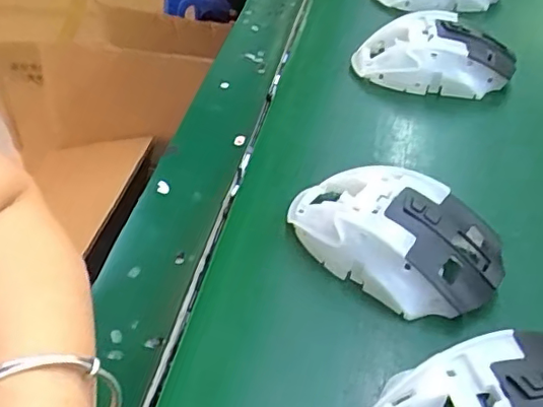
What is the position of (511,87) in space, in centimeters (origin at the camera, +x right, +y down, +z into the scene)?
(17.2, -8.3, 43.1)

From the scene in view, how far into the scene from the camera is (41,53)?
60.32 inches

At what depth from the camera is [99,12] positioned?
140.0 centimetres

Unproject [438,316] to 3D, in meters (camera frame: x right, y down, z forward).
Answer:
(0.082, 0.055, 0.294)

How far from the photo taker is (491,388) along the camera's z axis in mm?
235

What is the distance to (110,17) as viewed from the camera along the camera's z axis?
1.359m

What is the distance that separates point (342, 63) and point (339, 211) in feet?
0.623

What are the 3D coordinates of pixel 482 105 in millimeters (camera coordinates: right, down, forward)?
(150, -70, 427)

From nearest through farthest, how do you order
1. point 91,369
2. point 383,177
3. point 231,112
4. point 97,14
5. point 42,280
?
point 91,369 → point 42,280 → point 383,177 → point 231,112 → point 97,14

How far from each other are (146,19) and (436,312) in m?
1.086

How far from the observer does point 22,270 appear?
0.250 m

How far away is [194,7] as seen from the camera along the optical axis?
126.0cm

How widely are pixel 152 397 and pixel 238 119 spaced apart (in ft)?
0.660

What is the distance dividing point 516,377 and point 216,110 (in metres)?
0.262

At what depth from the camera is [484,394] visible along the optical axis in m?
0.238

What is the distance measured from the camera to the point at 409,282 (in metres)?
0.294

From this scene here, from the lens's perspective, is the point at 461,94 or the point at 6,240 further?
the point at 461,94

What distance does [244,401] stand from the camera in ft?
0.921

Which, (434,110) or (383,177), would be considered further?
(434,110)

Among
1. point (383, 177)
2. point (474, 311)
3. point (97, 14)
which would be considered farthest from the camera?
point (97, 14)

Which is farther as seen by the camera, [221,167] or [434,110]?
[434,110]

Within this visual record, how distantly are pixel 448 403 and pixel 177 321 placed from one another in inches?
5.21
